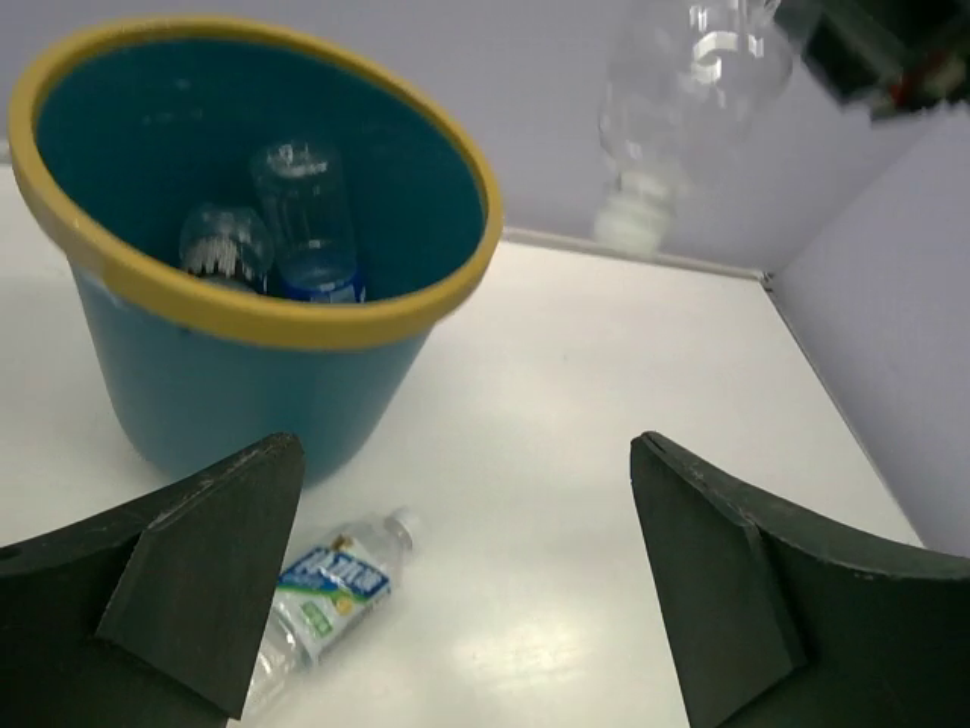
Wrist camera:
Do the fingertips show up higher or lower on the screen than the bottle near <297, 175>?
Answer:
In the shot, the fingertips appear lower than the bottle near <297, 175>.
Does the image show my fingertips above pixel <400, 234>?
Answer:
No.
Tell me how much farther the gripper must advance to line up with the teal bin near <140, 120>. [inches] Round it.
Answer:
Close to 11 inches.
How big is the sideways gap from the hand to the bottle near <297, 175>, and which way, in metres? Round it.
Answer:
0.13 metres left.
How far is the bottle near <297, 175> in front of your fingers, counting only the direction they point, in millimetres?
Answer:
285 millimetres ahead.
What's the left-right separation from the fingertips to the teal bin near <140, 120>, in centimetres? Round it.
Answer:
Just about 21 centimetres left.
